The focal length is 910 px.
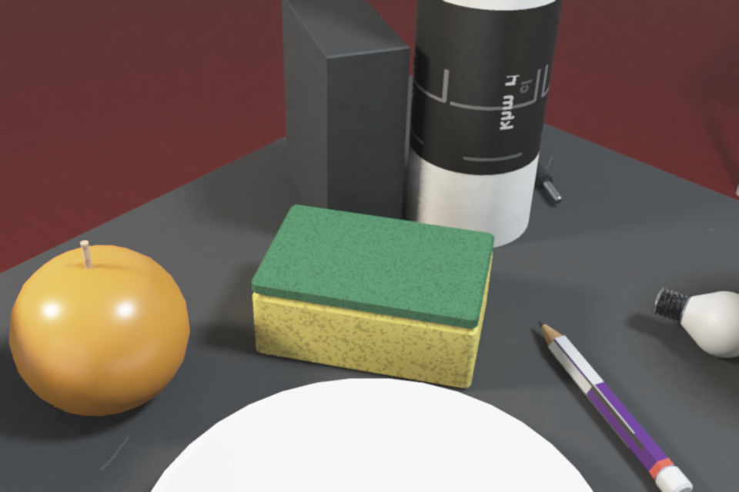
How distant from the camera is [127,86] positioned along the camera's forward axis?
2153mm

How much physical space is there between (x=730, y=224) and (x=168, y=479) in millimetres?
298

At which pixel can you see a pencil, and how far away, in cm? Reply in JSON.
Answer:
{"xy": [616, 414], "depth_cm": 32.5}

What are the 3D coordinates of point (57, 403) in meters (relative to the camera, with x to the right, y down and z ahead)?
(-0.106, 0.054, 0.308)

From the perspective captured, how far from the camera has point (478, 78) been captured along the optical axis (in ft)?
1.206

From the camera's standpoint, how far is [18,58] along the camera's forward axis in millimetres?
2265

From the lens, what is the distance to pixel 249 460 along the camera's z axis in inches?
11.66

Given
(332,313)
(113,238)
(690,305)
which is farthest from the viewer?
(113,238)

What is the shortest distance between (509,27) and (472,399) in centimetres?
14.6

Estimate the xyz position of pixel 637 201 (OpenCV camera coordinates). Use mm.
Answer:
(135, -22, 454)

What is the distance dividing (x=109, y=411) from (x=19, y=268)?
117 mm

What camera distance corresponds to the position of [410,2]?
263.2 centimetres

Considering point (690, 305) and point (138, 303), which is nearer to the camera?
point (138, 303)

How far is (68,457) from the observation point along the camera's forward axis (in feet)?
1.028

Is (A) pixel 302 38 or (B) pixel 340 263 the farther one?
(A) pixel 302 38

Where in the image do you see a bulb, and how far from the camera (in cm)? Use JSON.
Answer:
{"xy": [705, 319], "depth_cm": 35.2}

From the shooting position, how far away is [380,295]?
33.1cm

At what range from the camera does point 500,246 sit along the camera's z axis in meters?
0.420

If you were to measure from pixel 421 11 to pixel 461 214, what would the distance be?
9.2 centimetres
